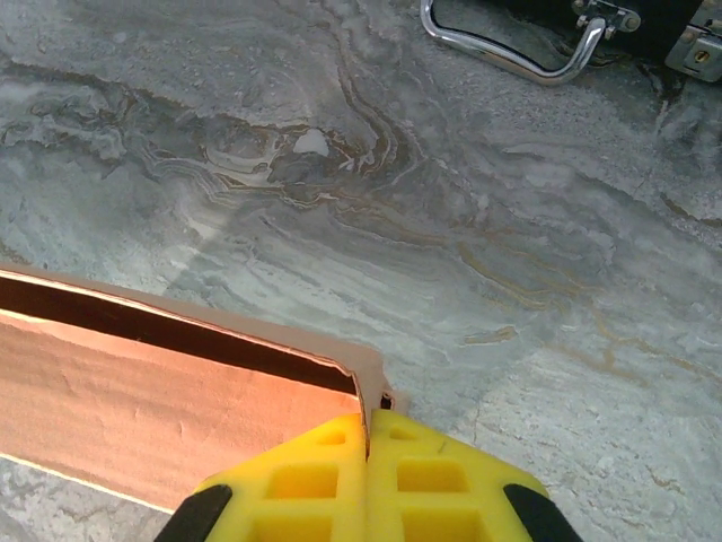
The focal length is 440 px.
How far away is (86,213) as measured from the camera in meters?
0.27

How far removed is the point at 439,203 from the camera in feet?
0.77

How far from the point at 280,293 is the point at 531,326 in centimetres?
12.7

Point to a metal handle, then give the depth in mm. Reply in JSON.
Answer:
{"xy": [590, 41], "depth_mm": 225}

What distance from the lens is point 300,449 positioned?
0.08 m

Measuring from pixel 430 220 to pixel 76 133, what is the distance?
9.53 inches

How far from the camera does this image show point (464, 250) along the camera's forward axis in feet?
0.74

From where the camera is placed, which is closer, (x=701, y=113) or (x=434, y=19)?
(x=701, y=113)

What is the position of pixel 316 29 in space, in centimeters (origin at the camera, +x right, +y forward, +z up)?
(-3.0, 28.9, 15.9)

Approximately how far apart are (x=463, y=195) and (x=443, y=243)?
29 millimetres

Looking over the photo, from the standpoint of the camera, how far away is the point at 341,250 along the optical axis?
23.5 cm

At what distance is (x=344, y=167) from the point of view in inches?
9.90

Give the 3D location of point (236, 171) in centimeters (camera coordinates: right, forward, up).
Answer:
(-7.5, 26.1, 6.0)

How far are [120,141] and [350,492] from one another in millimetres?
293

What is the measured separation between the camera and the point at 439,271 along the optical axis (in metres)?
0.22

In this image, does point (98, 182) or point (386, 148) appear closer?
point (386, 148)

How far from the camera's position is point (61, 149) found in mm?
287

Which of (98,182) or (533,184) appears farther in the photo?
(98,182)
